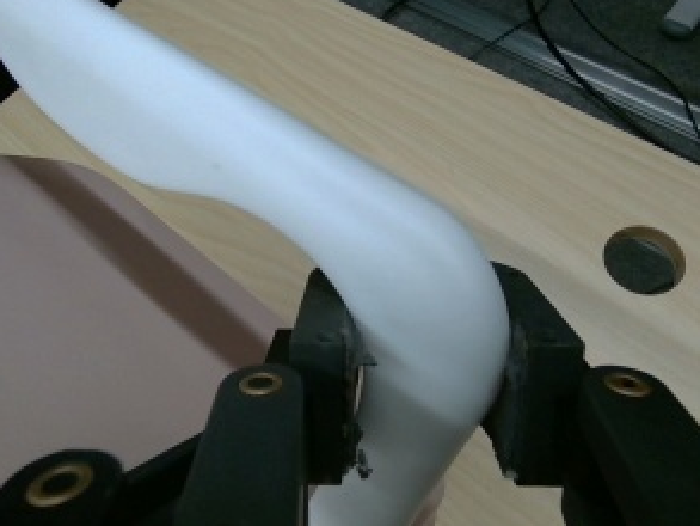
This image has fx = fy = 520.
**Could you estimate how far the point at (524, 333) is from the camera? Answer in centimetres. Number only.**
7.8

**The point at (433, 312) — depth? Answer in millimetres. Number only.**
78

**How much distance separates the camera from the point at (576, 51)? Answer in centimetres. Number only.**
119.8

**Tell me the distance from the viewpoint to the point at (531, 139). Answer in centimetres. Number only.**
38.6

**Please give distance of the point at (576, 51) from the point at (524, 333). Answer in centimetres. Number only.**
132.9

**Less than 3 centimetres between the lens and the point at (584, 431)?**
No

